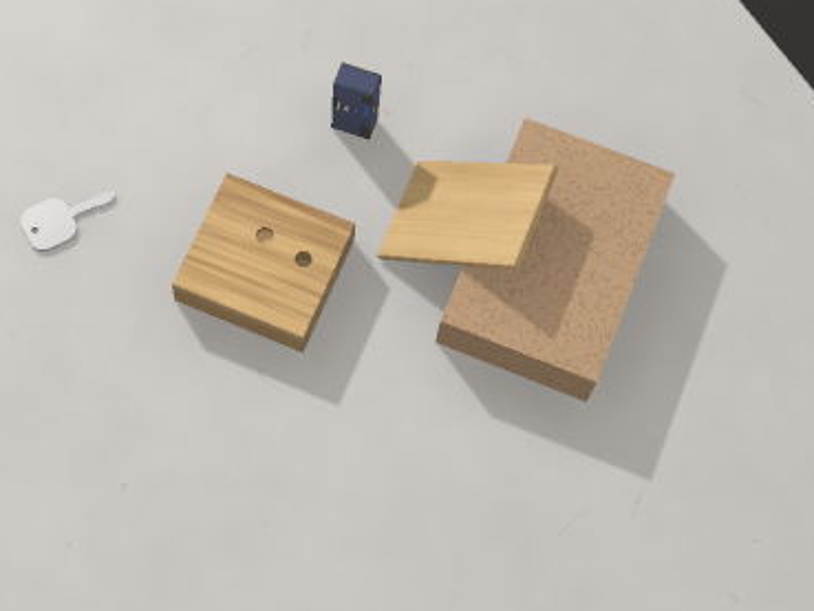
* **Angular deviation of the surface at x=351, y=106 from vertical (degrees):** 0
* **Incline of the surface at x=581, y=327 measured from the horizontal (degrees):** 0
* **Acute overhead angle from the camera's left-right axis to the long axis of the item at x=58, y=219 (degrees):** 29
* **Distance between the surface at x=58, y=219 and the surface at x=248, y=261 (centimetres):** 11.2
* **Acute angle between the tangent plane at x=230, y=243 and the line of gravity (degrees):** 90
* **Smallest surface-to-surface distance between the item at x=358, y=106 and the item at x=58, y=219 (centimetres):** 12.6
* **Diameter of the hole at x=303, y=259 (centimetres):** 0.9
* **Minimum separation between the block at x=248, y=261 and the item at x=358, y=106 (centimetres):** 5.8
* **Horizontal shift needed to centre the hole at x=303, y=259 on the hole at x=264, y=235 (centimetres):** 2.4
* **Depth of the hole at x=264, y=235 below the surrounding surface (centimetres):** 0.4
